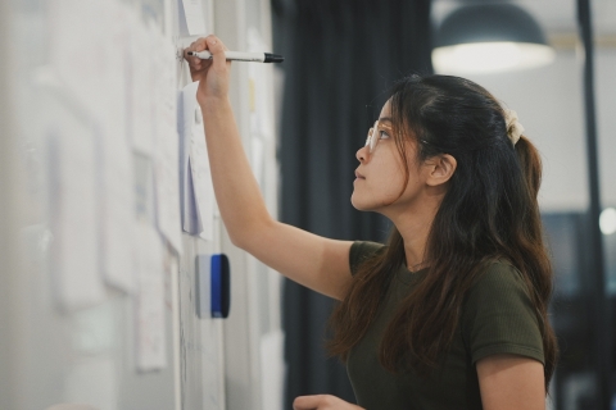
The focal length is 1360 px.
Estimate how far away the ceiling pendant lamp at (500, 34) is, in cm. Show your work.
Opposite edges: (431, 58), (554, 50)
Actual size ≈ 27.7 cm
Size in pixels = √((554 - 431)² + (58 - 50)²) = 123 px
Distance from the camera = focal length × actual size / size in pixels = 1360 × 27.7 / 123 = 306.3 cm
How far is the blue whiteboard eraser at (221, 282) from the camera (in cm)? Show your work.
Opposite edges: (220, 254), (220, 318)
Actual size ≈ 9.8 cm
Size in pixels = 318 - 254 = 64 px
Distance from the camera = focal length × actual size / size in pixels = 1360 × 9.8 / 64 = 208.3 cm
